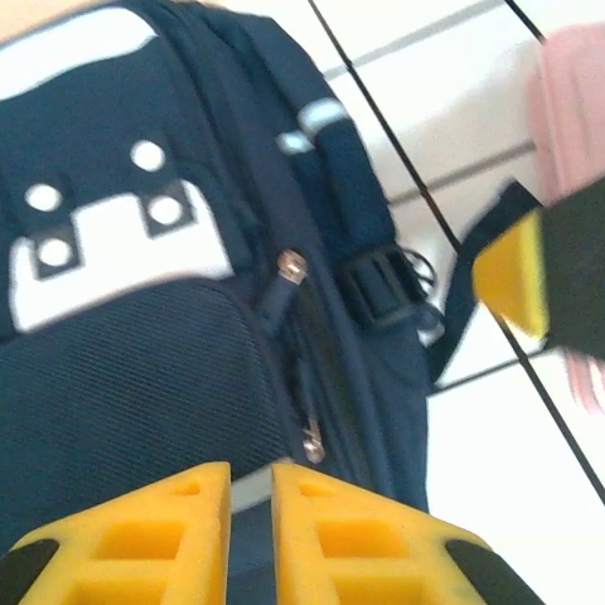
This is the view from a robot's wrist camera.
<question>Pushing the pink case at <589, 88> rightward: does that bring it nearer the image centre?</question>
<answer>No.</answer>
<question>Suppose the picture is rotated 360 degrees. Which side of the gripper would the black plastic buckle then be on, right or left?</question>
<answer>Right.</answer>
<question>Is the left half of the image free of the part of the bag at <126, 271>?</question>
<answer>No.</answer>
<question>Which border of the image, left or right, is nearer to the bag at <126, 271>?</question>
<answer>Left.</answer>
